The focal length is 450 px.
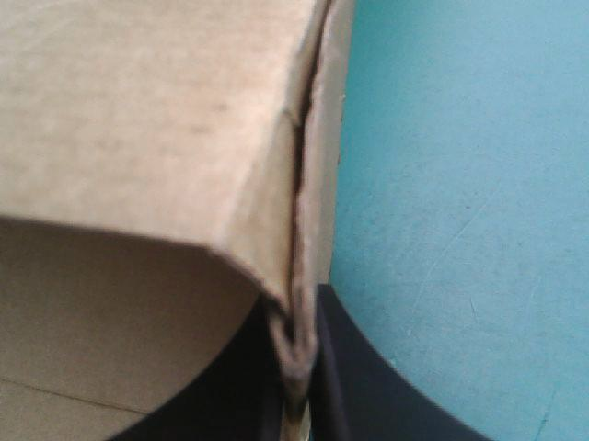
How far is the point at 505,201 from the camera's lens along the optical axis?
24.0 centimetres

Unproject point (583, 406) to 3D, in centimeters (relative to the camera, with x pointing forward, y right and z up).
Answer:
(19.8, 12.5, -9.0)

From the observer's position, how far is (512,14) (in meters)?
0.288

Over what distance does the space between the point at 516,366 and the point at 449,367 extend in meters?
0.029

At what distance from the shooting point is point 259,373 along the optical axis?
78 millimetres

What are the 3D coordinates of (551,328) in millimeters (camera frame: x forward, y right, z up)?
(212, 119, -60)

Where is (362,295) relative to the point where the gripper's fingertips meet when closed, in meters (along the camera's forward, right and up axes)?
(0.111, 0.034, -0.017)

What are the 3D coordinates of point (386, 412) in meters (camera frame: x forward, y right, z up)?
(0.067, 0.014, -0.031)

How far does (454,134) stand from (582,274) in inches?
3.77

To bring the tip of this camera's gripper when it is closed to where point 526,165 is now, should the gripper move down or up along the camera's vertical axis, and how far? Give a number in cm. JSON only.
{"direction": "up", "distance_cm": 5.0}

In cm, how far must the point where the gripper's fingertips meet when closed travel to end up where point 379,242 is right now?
12.9

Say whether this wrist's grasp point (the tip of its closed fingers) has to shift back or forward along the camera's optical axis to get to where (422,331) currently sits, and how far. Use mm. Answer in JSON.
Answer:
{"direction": "forward", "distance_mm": 99}

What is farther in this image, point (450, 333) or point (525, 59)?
point (525, 59)

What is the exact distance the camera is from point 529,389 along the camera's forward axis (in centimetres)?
20.4

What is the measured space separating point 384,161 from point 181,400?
0.211 metres

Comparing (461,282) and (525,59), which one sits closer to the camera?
(461,282)

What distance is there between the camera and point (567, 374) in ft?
0.669

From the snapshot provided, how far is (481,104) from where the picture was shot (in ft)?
0.872

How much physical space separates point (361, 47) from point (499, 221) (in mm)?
141

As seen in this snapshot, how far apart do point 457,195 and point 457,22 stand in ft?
0.398

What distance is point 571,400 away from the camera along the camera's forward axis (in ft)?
0.655

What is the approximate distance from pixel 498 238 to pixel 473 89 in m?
0.093

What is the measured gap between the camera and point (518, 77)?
0.269 m

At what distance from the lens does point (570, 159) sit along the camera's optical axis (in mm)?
243
